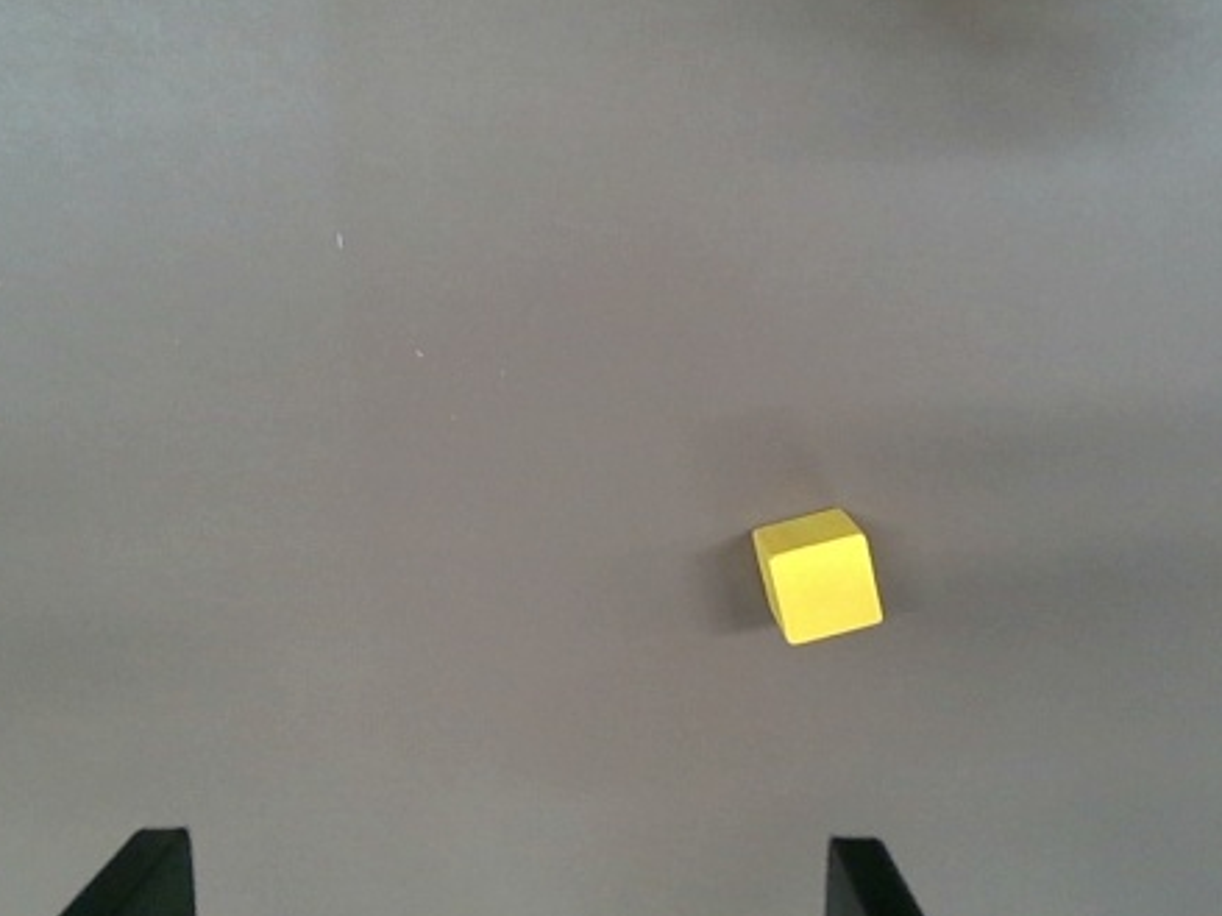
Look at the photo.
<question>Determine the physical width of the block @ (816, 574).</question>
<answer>5.6cm</answer>
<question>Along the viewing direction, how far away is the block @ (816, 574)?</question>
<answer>52.9cm</answer>
